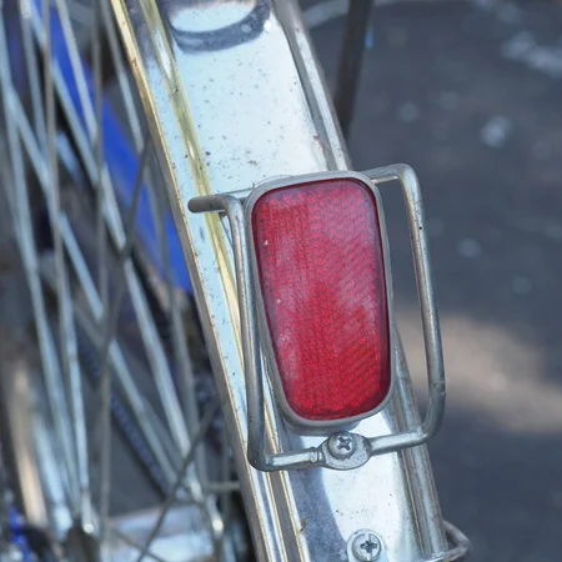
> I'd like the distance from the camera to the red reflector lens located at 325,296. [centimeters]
60.5 centimeters
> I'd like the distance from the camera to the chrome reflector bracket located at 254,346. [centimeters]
57.0 centimeters
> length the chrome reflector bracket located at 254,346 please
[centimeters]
9.5 centimeters
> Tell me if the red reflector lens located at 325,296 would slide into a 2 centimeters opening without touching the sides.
no
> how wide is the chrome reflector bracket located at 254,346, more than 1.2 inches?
yes
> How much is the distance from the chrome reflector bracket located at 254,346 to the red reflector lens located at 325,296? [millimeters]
43 millimeters
